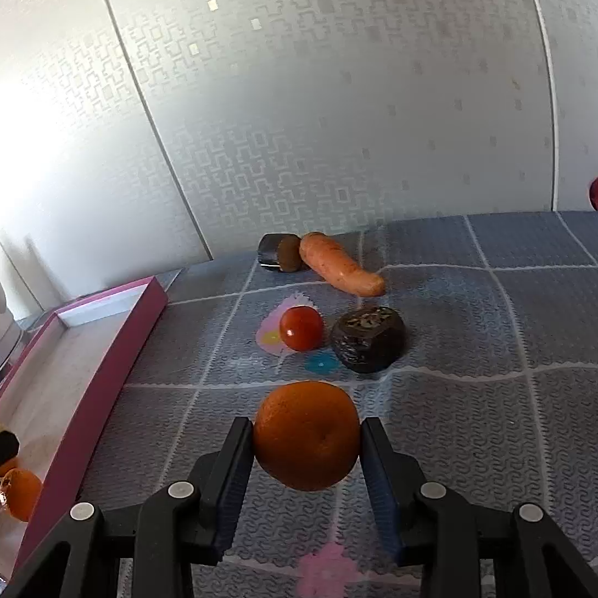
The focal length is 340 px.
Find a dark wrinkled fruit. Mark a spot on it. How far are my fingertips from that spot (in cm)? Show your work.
Where the fingertips would meet: pixel (308, 426), depth ≈ 12.9 cm
Dark wrinkled fruit: pixel (369, 338), depth ≈ 17.9 cm
Forward = object depth - fingertip depth = 17.9 - 12.9 = 5.0 cm
Right of the fingertips ≈ 3.3 cm
Down from the fingertips ≈ -3.4 cm
Total distance = √(forward² + right² + down²) = √(5.0² + 3.3² + (-3.4)²) = 6.9 cm
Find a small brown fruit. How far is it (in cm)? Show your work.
Position in the image: (290, 253)
Edge pixels: (258, 252), (299, 252)
Span in pixels = 299 - 258 = 41 px
Physical span ≈ 3.5 cm
Distance = focal length × physical span / span in pixels = 340 × 3.5 / 41 = 29.0 cm
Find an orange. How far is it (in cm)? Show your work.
Position in the image: (306, 434)
Edge pixels: (252, 436), (360, 436)
Span in pixels = 360 - 252 = 108 px
Physical span ≈ 3.6 cm
Distance = focal length × physical span / span in pixels = 340 × 3.6 / 108 = 11.3 cm
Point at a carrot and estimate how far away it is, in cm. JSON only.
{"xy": [341, 264], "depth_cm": 24.3}
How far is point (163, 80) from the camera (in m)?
0.236
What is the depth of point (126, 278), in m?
0.411
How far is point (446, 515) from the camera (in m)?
0.066
